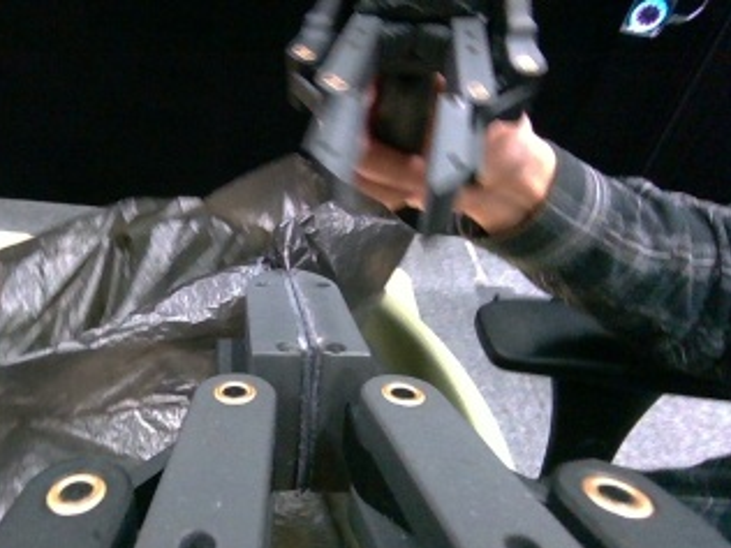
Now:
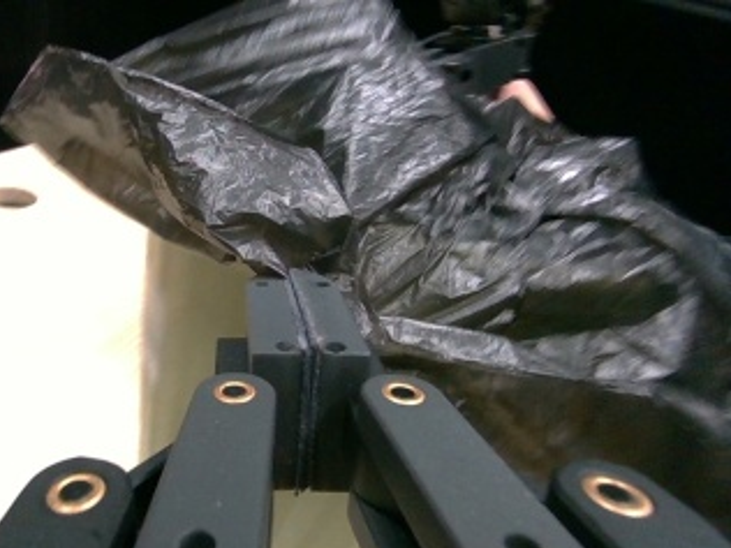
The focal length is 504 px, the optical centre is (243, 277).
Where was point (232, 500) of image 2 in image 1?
on the gripper
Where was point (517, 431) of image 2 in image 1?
out of view
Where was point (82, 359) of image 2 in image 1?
out of view
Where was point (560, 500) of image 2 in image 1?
on the gripper
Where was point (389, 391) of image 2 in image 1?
on the gripper
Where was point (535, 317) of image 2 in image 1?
out of view
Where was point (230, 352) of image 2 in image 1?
on the gripper
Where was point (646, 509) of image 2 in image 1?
on the gripper
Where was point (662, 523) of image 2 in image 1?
on the gripper
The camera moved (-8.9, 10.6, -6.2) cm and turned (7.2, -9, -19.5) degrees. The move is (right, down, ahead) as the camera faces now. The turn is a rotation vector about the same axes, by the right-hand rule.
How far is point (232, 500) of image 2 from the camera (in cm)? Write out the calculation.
In image 1: it moves with the camera, so can't triangulate
Depth ~ 5.2 cm
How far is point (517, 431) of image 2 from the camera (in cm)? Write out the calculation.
In image 1: out of view, so can't triangulate
Depth ~ 11.3 cm
